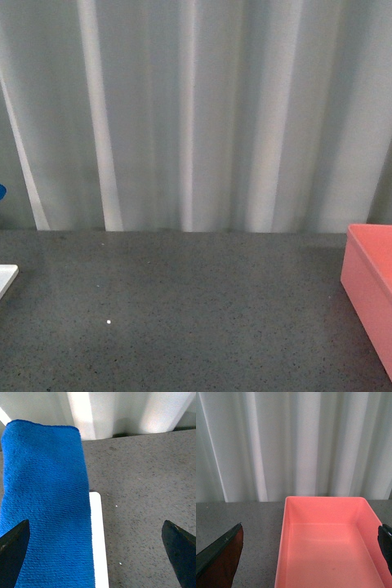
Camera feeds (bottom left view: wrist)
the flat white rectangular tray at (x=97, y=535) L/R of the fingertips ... right
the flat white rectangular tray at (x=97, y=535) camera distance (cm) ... 29.3
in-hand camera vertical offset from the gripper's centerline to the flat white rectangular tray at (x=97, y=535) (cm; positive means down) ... 14.4
